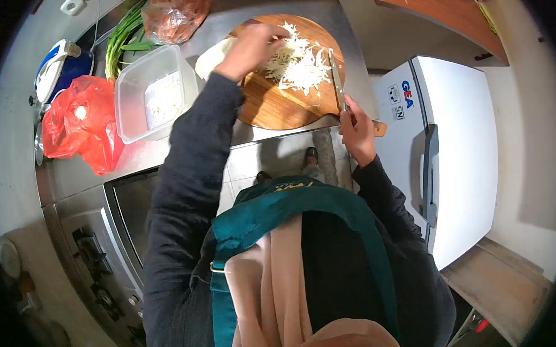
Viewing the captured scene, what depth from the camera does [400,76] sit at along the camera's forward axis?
1.718 feet

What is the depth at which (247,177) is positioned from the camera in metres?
1.293

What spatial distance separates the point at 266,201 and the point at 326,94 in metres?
0.286

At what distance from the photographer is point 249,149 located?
127.5cm

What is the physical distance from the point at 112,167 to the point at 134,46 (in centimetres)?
37.1

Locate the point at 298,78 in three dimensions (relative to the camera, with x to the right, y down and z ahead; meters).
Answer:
(0.045, -0.213, 0.391)

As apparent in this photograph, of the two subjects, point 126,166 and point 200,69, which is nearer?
point 200,69

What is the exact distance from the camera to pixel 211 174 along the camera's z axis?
0.283 meters

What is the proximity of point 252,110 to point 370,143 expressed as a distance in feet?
0.831

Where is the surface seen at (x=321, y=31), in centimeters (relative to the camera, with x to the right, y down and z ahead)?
(10.6, -35.0, 37.2)

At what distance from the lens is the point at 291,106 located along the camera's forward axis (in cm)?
40.4

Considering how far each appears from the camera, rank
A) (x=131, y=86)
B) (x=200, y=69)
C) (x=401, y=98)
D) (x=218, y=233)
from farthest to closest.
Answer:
1. (x=401, y=98)
2. (x=131, y=86)
3. (x=200, y=69)
4. (x=218, y=233)

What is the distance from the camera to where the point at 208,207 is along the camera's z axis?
29.5 cm

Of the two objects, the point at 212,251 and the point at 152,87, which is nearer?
the point at 212,251

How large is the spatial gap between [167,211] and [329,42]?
0.486 meters

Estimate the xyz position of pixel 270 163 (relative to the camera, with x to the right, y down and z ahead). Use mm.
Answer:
(-48, -67, 1282)

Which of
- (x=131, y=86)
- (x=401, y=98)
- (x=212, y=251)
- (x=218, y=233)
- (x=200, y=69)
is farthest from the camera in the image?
(x=401, y=98)

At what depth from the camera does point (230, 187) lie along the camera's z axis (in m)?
1.305

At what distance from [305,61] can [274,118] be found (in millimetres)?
157

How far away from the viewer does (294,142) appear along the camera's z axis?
126.6 cm

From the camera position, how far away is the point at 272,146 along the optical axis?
1.267 m

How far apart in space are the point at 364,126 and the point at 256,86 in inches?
9.56

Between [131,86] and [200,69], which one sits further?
[131,86]
